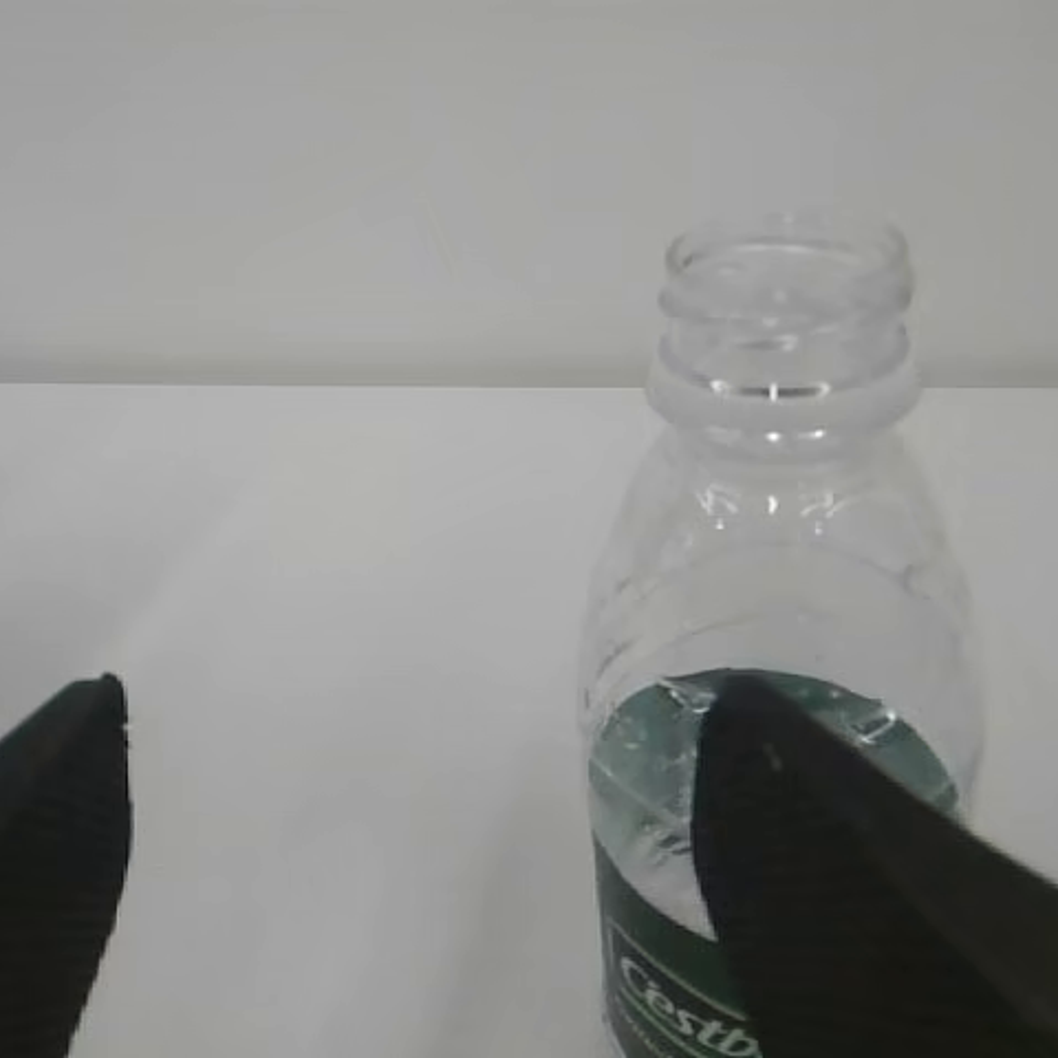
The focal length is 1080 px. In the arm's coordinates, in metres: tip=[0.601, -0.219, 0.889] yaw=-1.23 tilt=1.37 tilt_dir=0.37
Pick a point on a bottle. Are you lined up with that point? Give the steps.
Bottle: at (779, 552)
Going straight down, the gripper lands: below the image
Gap right in the image ≈ 0.110 m
Gap up in the image ≈ 0.189 m
Image right, in the arm's axes = (cos(yaw), sin(yaw)) = (cos(-1.23), sin(-1.23)) = (0.334, -0.942)
Image up, in the arm's axes = (-sin(yaw), cos(yaw)) = (0.942, 0.334)
Move = gap right × image right + gap up × image up = 0.110 × (0.334, -0.942) + 0.189 × (0.942, 0.334) = (0.215, -0.040) m
Goal = tip + move = (0.601, -0.219) + (0.215, -0.040) = (0.816, -0.259) m
Length of the move = √(0.215² + (-0.040)²) = 0.219 m
Lined up (within 0.02 m)? 0.219 ≥ 0.02, so no
